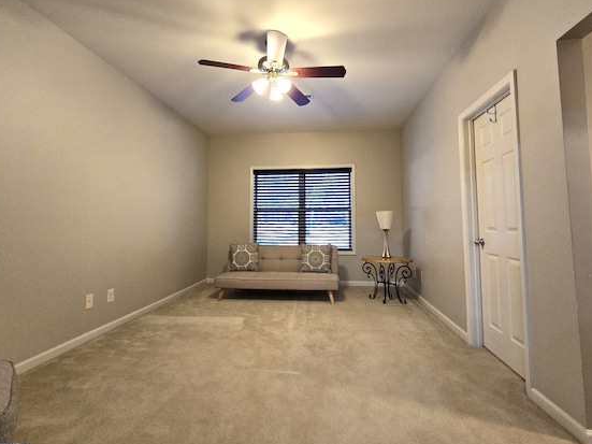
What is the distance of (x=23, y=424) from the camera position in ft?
4.73

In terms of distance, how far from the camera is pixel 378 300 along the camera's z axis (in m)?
3.84

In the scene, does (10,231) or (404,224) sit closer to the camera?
(10,231)

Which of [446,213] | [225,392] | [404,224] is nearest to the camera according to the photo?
[225,392]

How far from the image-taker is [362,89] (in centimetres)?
324

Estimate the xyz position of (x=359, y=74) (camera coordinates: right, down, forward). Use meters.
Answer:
(0.68, -1.59, 2.91)

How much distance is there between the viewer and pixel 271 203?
16.2ft

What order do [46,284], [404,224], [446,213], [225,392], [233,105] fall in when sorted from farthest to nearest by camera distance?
[404,224] > [233,105] > [446,213] > [46,284] > [225,392]

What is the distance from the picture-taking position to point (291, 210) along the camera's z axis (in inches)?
192

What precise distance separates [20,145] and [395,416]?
293 cm

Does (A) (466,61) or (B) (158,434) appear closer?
(B) (158,434)

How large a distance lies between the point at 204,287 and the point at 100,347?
2.25 meters

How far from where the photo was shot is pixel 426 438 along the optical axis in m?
1.37

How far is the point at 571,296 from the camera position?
1359 millimetres

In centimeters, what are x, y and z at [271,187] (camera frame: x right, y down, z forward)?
(-44, -63, 493)

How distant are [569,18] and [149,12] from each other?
2.59m

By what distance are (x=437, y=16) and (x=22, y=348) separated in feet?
12.7

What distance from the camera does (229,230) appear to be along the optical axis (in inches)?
193

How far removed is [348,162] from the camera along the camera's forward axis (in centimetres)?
473

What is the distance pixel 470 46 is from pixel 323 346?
280cm

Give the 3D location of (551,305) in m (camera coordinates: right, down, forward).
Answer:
(1.35, 0.44, 1.48)

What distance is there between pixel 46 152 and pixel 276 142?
3.26 m

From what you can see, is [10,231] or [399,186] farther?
[399,186]
